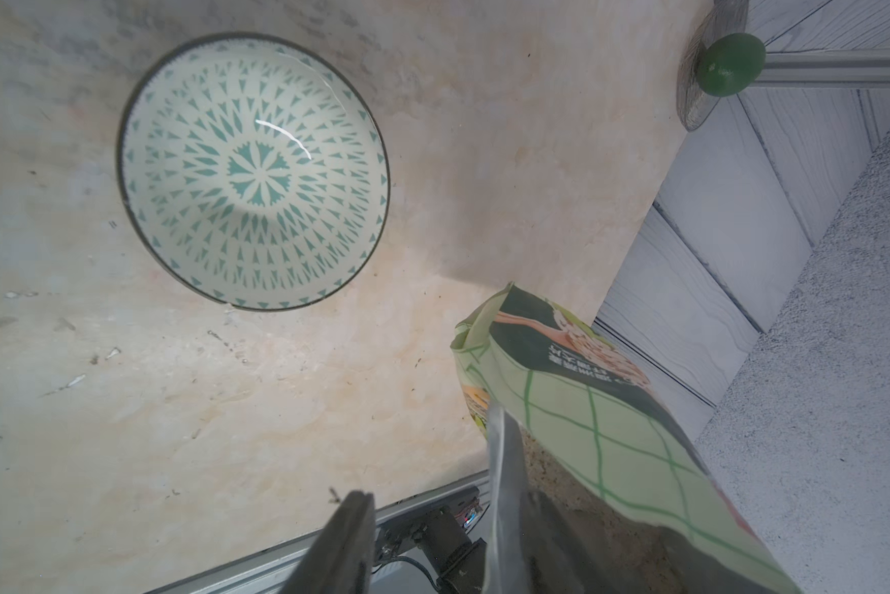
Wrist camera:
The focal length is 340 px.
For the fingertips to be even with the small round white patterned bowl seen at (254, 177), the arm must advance 14.2 centimetres.
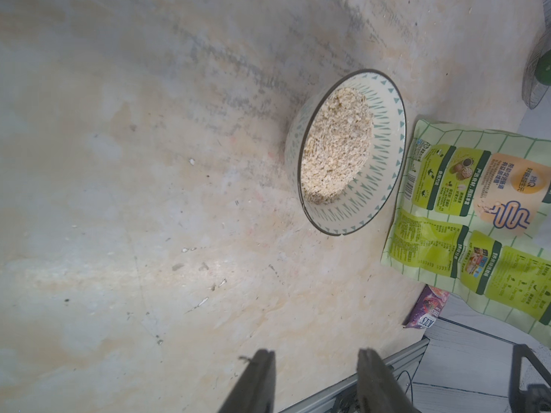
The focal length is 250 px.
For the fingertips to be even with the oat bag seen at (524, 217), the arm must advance 16.3 centimetres.
